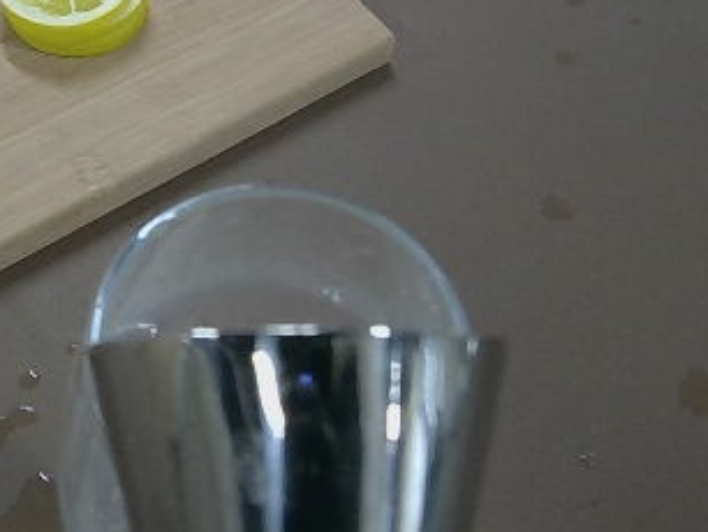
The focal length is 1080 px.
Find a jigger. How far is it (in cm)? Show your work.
Location: (297, 461)
Opposite edges: (126, 508), (470, 508)
Span in the image = 470 - 126 = 344 px
Actual span ≈ 3.8 cm
Depth = focal length × actual span / span in the image = 1080 × 3.8 / 344 = 11.9 cm
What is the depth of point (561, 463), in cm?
36.5
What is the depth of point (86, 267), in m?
0.40
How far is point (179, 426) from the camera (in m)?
0.11
